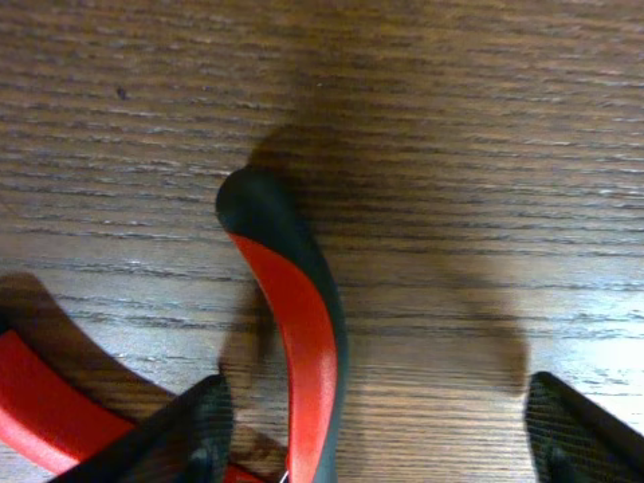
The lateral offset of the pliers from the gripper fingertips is 6.9 centimeters left.
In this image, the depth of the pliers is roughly 8.7 centimeters.
